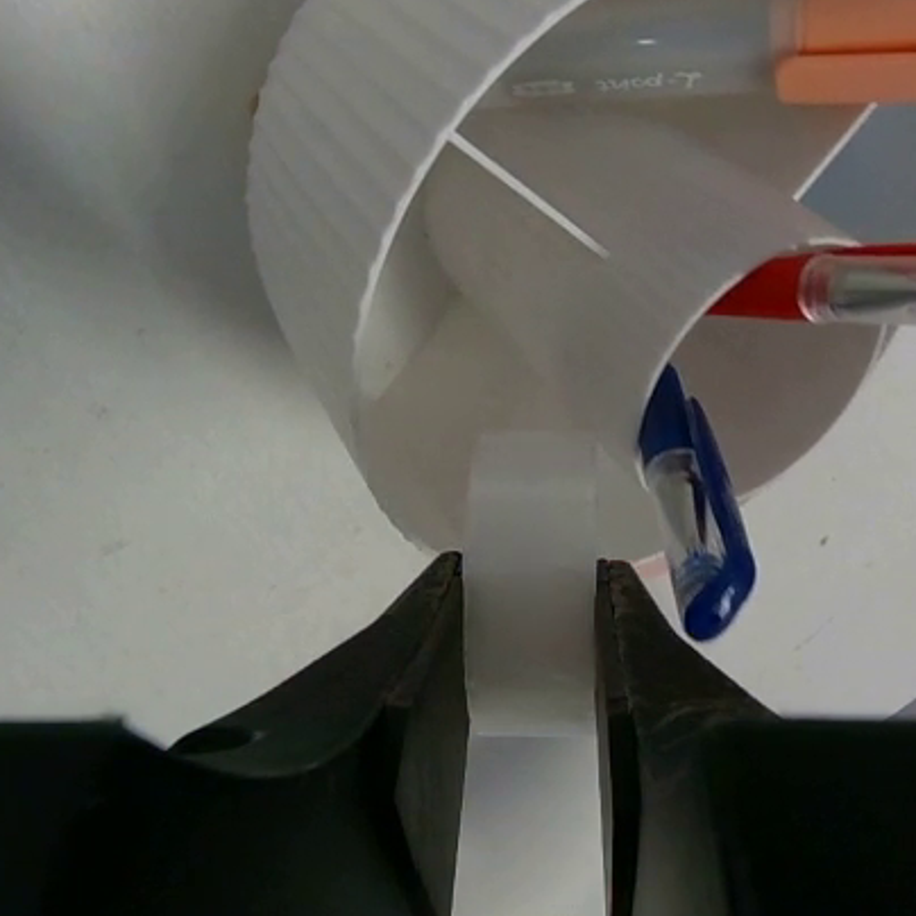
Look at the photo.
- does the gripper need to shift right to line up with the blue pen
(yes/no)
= yes
